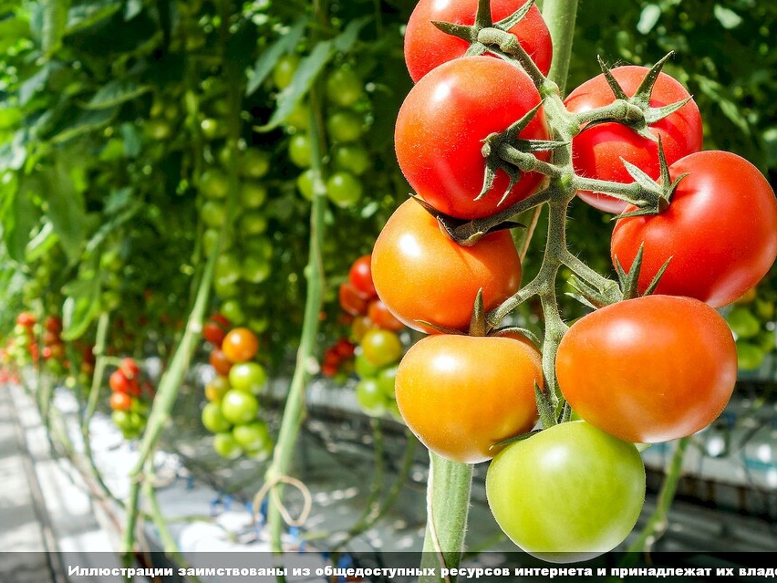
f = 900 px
I want to know how far the point at (492, 119) is from the tomato cluster seen at (478, 273). A rough figure will do. Use a full sentence. In the real scene, the point at (492, 119) and the tomato cluster seen at (478, 273) are separated by 3 inches, point to point.
How far is the red tomato seen at (649, 368) to the green tomato seen at (566, 491)? A rough figure will do. Use a full sentence. The real-world distance between the red tomato seen at (649, 368) and the green tomato seen at (566, 491) is approximately 2 inches.
Depth reading at the tomato calyx seen at (497, 28)? A rough figure will do. Use a full sentence. From the viewpoint of this photo, the tomato calyx seen at (497, 28) is 14 inches away.
Q: distance between the point at (529, 476) and the tomato calyx seen at (497, 28)? A rough figure will do. Use a full sentence. The vector from the point at (529, 476) to the tomato calyx seen at (497, 28) has a length of 7 inches.
Can you tell how far the green tomato seen at (566, 491) is from the camera? A rough figure will do. Use a full sentence. The camera sees the green tomato seen at (566, 491) at a depth of 13 inches.
the depth at the tomato cluster seen at (478, 273)? A rough figure will do. Use a full sentence. The tomato cluster seen at (478, 273) lies at roughly 14 inches from the camera.
What's the camera depth reading for the point at (492, 119)? A rough figure will do. Use a full sentence. The scene depth at the point at (492, 119) is 13 inches.
